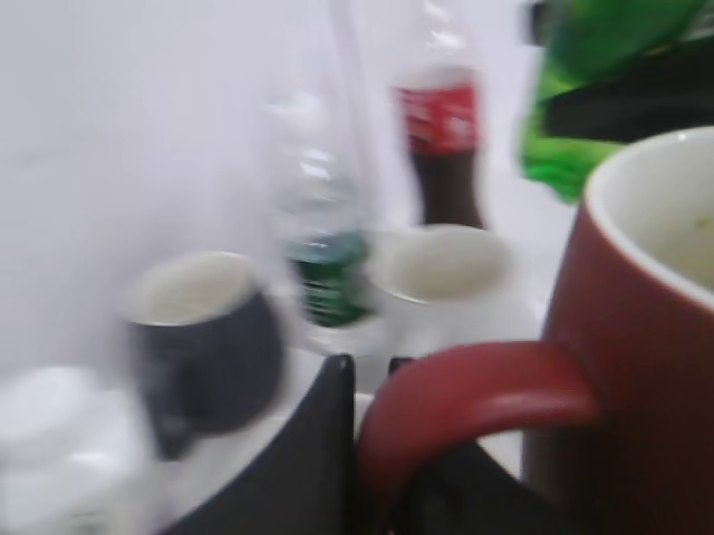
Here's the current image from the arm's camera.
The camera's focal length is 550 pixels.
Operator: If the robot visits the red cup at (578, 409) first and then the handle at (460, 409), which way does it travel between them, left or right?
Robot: Left.
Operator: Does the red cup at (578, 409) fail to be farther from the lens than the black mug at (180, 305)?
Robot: Yes.
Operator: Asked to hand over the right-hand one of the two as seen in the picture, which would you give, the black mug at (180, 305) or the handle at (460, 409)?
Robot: The handle.
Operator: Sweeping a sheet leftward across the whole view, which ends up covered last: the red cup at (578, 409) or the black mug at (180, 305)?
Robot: The black mug.
